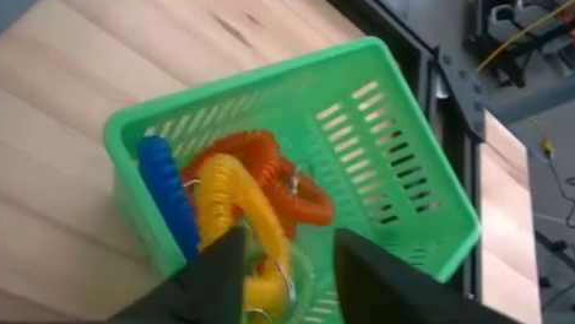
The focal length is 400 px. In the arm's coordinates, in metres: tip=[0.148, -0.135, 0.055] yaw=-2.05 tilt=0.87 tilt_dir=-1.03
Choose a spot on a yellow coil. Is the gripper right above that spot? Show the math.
Yellow coil: pixel (228, 189)
Going straight down, the gripper lands at: (186, 270)
Gap right in the picture ≈ -0.007 m, after correcting for the viewing angle (in raw pixels, the point is right of the landing spot)
Gap up in the picture ≈ 0.021 m
Picture right, in the arm's axes = (cos(yaw), sin(yaw)) = (cos(-2.05), sin(-2.05)) = (-0.461, -0.887)
Picture up, in the arm's axes = (-sin(yaw), cos(yaw)) = (0.887, -0.461)
Move = gap right × picture right + gap up × picture up = -0.007 × (-0.461, -0.887) + 0.021 × (0.887, -0.461) = (0.022, -0.003) m
Goal = tip + move = (0.148, -0.135) + (0.022, -0.003) = (0.170, -0.138) m
Length of the move = √(0.022² + (-0.003)²) = 0.022 m
Lined up (within 0.02 m)? 0.022 ≥ 0.02, so no
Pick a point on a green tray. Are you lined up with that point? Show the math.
Green tray: pixel (331, 98)
Going straight down, the gripper lands at: (186, 270)
Gap right in the picture ≈ 0.069 m
Gap up in the picture ≈ 0.093 m
Picture right, in the arm's axes = (cos(yaw), sin(yaw)) = (cos(-2.05), sin(-2.05)) = (-0.461, -0.887)
Picture up, in the arm's axes = (-sin(yaw), cos(yaw)) = (0.887, -0.461)
Move = gap right × picture right + gap up × picture up = 0.069 × (-0.461, -0.887) + 0.093 × (0.887, -0.461) = (0.051, -0.104) m
Goal = tip + move = (0.148, -0.135) + (0.051, -0.104) = (0.199, -0.239) m
Length of the move = √(0.051² + (-0.104)²) = 0.116 m
Lined up (within 0.02 m)? 0.116 ≥ 0.02, so no
